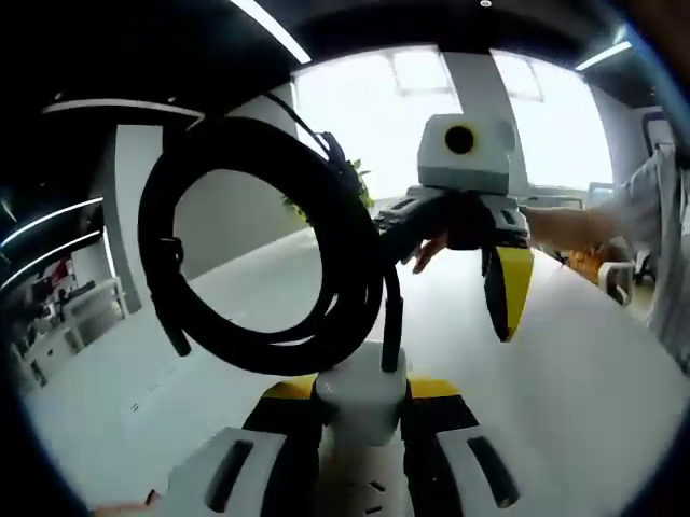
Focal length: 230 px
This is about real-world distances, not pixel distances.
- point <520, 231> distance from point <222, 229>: 273.9 cm
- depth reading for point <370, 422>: 8.2 cm
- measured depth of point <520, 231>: 10.3 cm
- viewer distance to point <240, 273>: 69.8 cm
